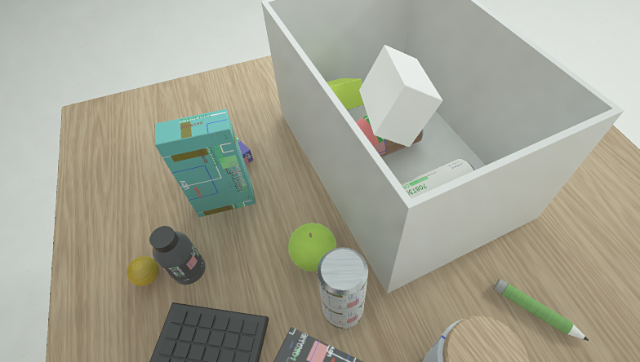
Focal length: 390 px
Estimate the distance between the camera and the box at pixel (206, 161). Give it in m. Around 0.51 meters.
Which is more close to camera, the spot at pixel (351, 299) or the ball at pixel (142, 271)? It looks like the spot at pixel (351, 299) is nearer.
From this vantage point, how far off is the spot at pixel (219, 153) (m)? Depth: 0.50 meters.
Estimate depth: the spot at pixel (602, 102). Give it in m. Looks like 0.40 meters.
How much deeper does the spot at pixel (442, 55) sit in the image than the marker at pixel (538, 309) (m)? 0.15 meters more distance.
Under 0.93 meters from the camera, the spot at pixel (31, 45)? no
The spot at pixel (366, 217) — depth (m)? Its depth is about 0.47 meters.
